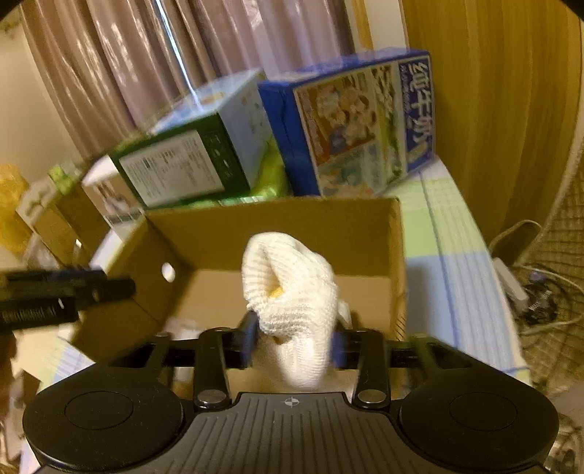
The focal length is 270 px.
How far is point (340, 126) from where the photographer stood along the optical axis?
0.328 m

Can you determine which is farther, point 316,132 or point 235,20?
point 235,20

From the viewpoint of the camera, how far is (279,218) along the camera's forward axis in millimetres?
298

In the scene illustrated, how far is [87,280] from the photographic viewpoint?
141mm

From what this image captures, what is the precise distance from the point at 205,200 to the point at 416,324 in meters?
0.328

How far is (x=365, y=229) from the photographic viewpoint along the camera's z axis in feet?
0.922

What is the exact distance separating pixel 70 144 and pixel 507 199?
235.6 centimetres

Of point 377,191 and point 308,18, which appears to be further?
point 308,18

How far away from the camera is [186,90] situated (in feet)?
3.735

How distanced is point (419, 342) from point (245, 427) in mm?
63

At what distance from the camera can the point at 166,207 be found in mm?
398

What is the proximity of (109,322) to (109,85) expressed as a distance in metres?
1.502

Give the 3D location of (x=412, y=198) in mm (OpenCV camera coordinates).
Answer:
(205, -92, 424)

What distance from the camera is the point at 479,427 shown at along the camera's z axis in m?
0.039

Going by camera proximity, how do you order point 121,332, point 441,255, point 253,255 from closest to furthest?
1. point 253,255
2. point 121,332
3. point 441,255

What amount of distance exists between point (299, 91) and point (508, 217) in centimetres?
70.5

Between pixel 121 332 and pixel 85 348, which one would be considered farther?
pixel 121 332

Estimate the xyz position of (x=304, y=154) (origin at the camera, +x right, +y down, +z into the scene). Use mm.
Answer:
(17, -126, 338)

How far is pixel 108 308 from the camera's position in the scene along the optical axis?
0.288m

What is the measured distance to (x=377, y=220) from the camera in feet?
0.873

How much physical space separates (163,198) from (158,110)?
124.1 cm

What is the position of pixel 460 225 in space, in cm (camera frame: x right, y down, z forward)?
(26.0, -4.2, 36.1)

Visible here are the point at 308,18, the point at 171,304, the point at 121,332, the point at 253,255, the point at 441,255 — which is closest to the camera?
the point at 253,255
